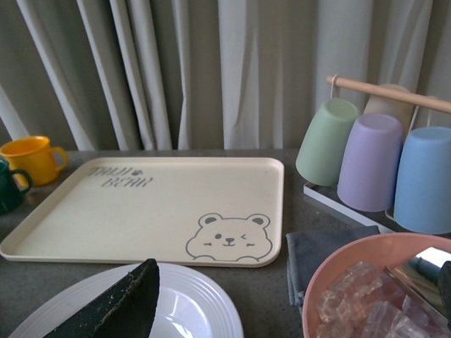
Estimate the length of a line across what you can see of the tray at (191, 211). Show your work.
Real size ~ 38.3 cm
Edges: (34, 210), (282, 212)
Apparent size = sqrt((282 - 34)**2 + (212 - 210)**2) = 248 px
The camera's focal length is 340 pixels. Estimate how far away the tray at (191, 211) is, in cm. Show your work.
Depth = focal length * real size / apparent size = 340 * 38.3 / 248 = 52.5 cm
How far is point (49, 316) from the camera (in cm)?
32.6
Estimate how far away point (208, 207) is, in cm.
52.5
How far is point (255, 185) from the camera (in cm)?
57.3
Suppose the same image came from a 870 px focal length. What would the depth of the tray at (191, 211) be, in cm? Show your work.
Depth = focal length * real size / apparent size = 870 * 38.3 / 248 = 134.4 cm
